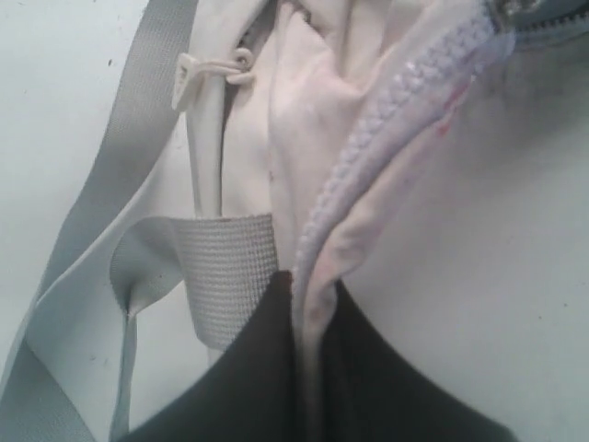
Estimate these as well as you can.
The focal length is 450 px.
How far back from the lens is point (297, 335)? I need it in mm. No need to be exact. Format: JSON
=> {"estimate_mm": 92}
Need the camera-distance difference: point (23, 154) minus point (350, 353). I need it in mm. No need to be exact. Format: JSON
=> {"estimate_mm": 178}
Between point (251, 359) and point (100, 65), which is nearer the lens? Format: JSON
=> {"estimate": "point (251, 359)"}
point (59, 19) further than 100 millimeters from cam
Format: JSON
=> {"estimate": true}
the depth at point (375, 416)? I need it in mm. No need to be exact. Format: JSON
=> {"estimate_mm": 61}
